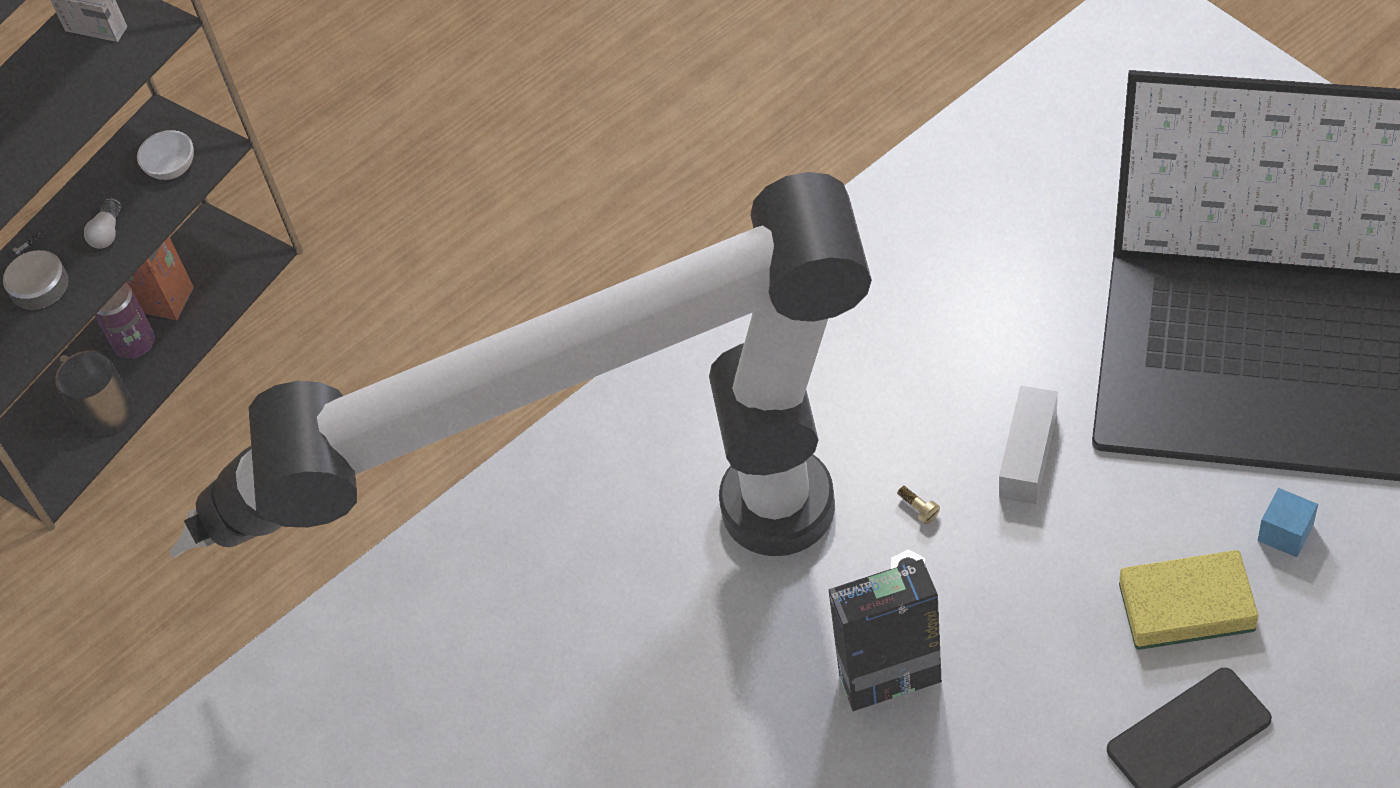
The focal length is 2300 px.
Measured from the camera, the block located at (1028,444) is 2.23 meters away.
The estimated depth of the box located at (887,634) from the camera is 2.04 meters.
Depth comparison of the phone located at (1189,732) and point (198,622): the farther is point (198,622).
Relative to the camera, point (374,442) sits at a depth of 1.92 meters.
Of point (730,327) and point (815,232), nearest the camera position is point (815,232).
